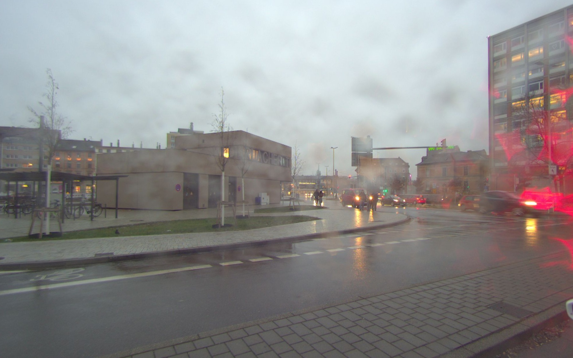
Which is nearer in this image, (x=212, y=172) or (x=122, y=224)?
(x=122, y=224)

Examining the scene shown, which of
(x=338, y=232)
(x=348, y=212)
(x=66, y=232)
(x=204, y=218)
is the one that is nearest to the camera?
(x=338, y=232)

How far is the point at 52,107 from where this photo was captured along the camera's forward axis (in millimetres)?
11310

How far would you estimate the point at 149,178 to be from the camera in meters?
23.9

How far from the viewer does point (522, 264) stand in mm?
24498

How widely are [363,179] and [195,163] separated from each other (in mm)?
14215

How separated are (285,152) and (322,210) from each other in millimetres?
19740

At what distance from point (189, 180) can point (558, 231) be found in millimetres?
28887

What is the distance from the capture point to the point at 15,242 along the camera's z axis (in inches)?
360

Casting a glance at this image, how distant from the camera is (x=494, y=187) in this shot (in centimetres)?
6114

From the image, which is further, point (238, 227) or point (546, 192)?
point (546, 192)

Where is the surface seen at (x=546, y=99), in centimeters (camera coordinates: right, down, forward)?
(904, -266, 1060)

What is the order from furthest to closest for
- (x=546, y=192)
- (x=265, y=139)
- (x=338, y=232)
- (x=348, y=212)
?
(x=265, y=139) > (x=546, y=192) > (x=348, y=212) > (x=338, y=232)

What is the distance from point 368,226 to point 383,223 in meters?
1.23

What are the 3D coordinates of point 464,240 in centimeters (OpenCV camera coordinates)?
(501, 167, 851)

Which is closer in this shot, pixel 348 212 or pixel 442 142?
pixel 348 212

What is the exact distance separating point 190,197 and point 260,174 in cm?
1242

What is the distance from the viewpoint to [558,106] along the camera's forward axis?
414 inches

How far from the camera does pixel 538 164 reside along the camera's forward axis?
25960 mm

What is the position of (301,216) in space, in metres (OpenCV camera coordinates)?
(0.85, 2.10, 17.51)

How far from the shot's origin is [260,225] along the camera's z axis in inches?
504

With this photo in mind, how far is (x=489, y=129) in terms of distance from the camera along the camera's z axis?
2867 inches

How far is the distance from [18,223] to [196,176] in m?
12.5
